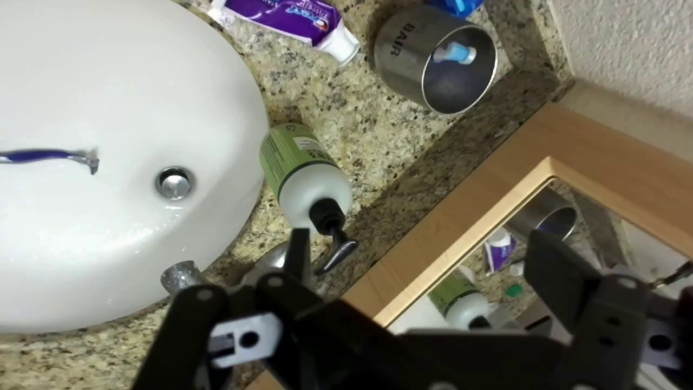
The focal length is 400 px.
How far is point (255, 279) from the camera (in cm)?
49.8
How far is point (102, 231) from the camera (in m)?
0.51
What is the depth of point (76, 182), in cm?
48.0
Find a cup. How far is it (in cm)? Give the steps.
Position in the image: (402, 67)
Opposite edges: (378, 31), (492, 85)
Span in the image = sqrt((492 - 378)^2 + (85 - 31)^2) = 126 px
Physical span ≈ 11.9 cm
Distance from the camera = focal length * physical span / span in the image = 400 * 11.9 / 126 = 37.8 cm
